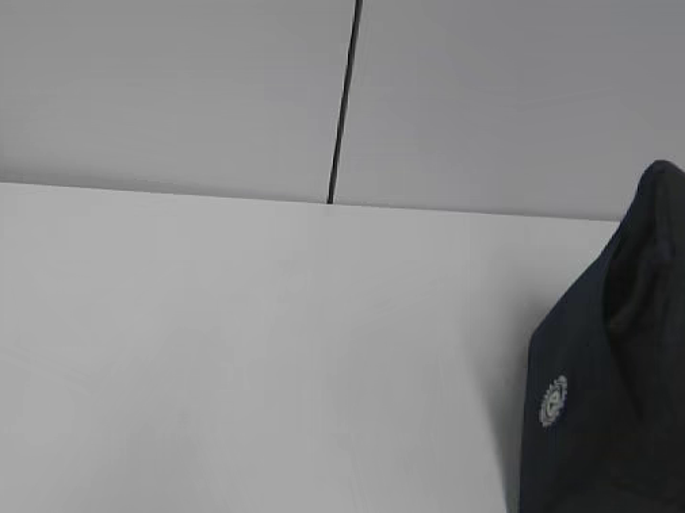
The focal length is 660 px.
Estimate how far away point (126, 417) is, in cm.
40.8
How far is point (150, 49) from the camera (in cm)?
54.0
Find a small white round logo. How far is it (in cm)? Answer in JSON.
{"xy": [555, 401], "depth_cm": 36.1}
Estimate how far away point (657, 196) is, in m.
0.346
